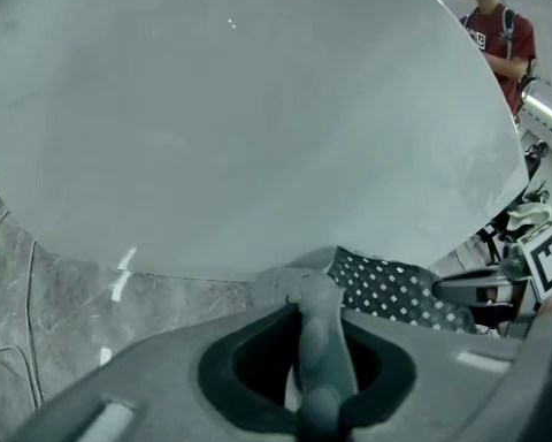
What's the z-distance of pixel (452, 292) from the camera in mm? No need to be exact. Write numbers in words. One hundred thirty-nine millimetres.
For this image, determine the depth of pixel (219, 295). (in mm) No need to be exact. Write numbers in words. Three hundred eighty millimetres.
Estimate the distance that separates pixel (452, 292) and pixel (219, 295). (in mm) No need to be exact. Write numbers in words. Four hundred twenty-five millimetres.
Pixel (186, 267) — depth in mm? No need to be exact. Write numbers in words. Three hundred fifty-four millimetres.
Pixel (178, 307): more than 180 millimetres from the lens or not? Yes.
